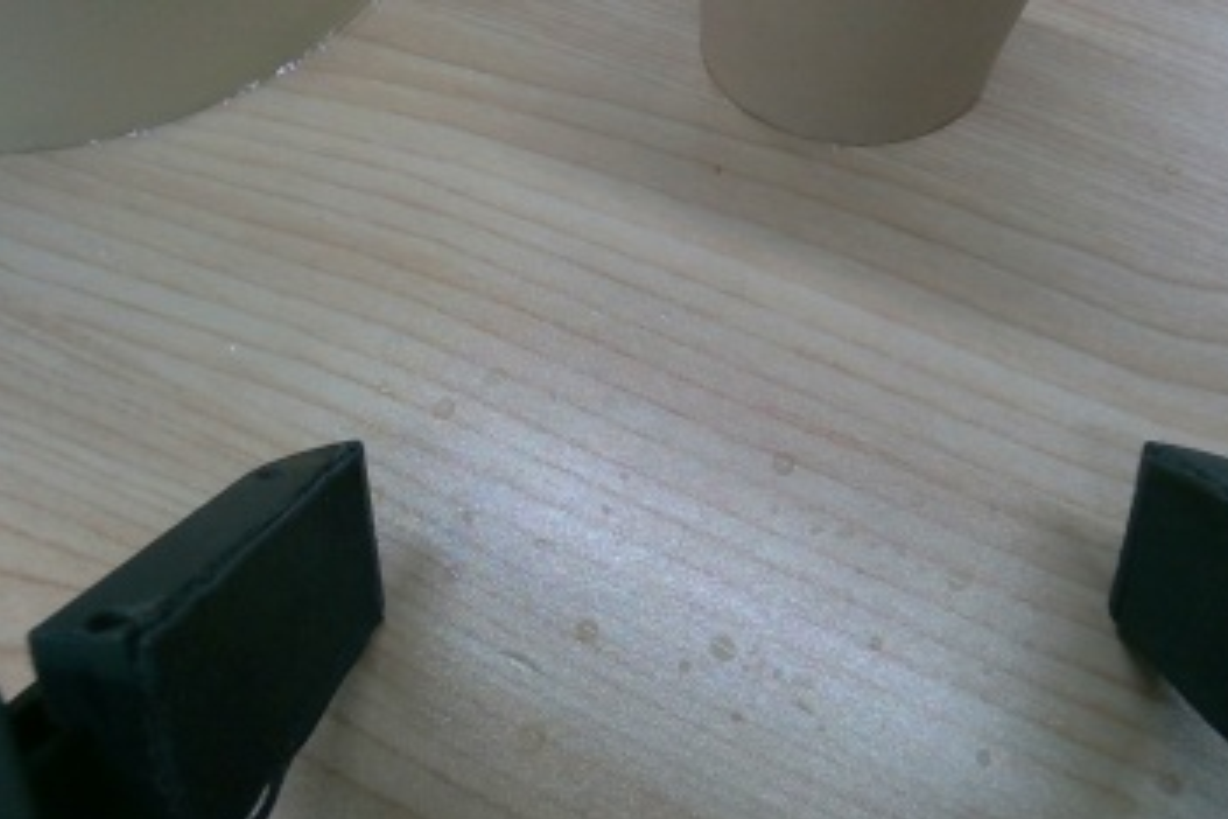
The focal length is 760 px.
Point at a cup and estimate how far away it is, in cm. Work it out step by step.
Position in the image: (855, 71)
Opposite edges: (711, 71), (988, 71)
Apparent span = 988 - 711 = 277 px
Real span ≈ 4.7 cm
Distance = focal length × real span / apparent span = 760 × 4.7 / 277 = 12.9 cm
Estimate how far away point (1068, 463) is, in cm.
10.7
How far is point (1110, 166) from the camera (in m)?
0.132
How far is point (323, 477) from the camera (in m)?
0.073
